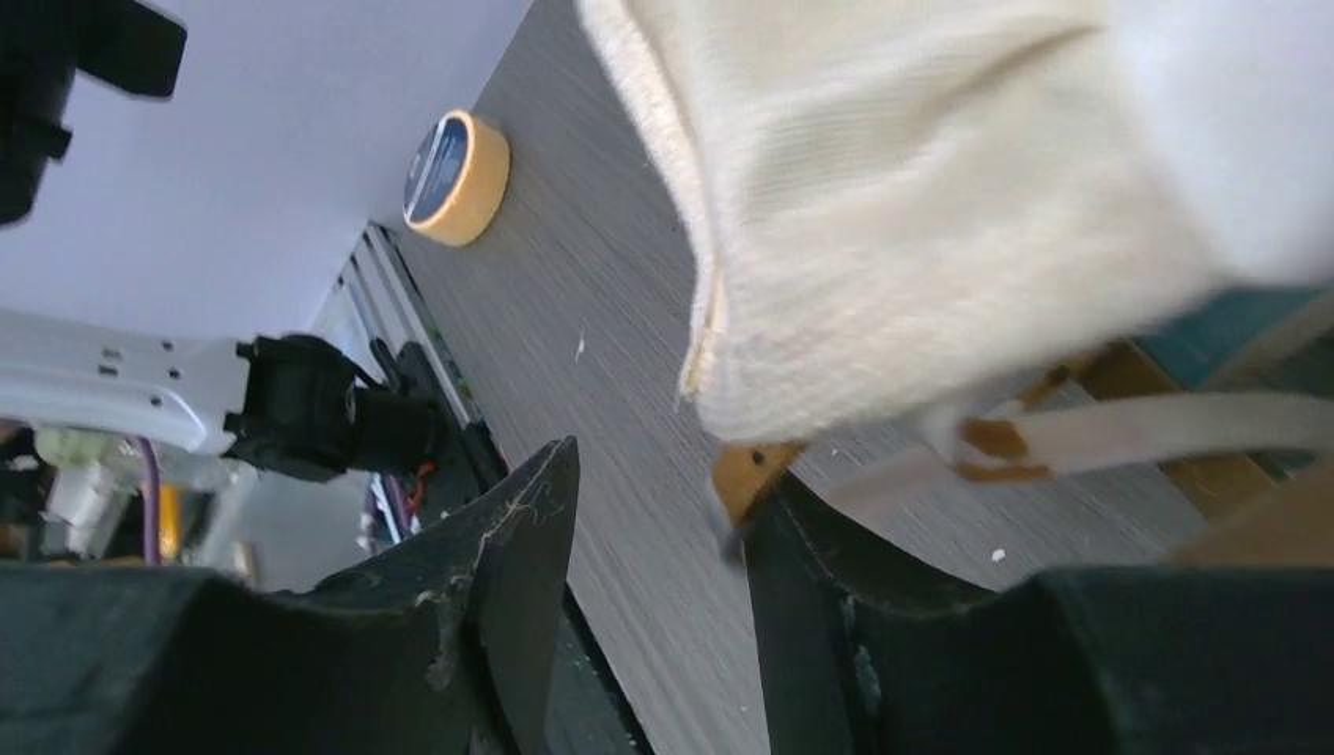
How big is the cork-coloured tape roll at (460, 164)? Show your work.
Physical span ≈ 10.0 cm
Opposite edges: (430, 236), (485, 125)
Span in pixels = √((485 - 430)² + (236 - 125)²) = 124 px
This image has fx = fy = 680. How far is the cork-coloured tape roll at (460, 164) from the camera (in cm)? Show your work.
Distance = focal length × physical span / span in pixels = 680 × 10.0 / 124 = 54.8 cm
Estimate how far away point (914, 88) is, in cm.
7.2
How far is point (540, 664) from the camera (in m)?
0.105
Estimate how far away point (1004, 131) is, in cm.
6.6
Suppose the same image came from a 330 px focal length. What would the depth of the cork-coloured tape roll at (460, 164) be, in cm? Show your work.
Distance = focal length × physical span / span in pixels = 330 × 10.0 / 124 = 26.6 cm
